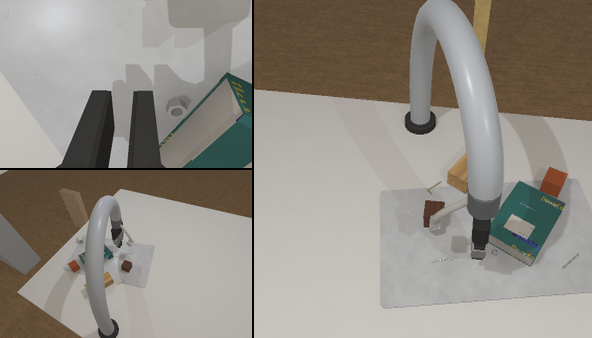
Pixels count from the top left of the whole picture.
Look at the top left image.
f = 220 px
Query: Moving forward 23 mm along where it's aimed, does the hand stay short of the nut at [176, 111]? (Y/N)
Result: Y
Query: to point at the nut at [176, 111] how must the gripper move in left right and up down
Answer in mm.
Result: 30 mm right; 45 mm down
